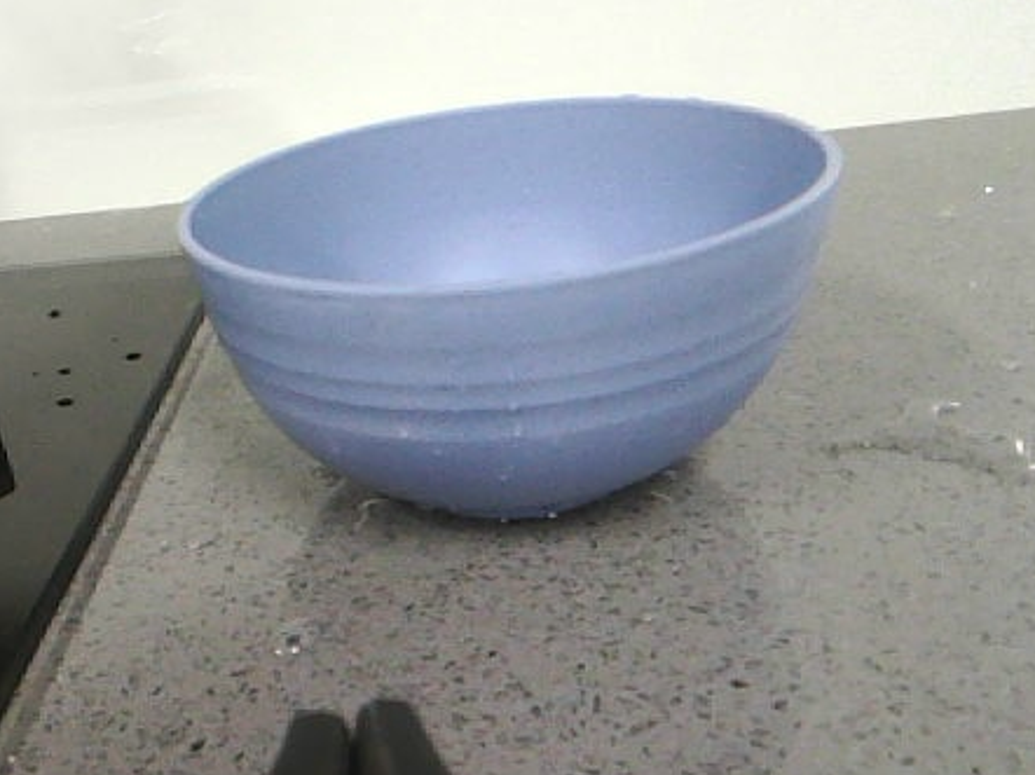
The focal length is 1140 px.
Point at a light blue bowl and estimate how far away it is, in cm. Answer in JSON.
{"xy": [516, 293], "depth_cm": 20.4}
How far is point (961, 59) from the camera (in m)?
0.550
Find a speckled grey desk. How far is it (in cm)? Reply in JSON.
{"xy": [771, 717], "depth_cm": 20.8}
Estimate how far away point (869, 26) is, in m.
0.542
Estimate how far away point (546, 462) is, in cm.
23.3
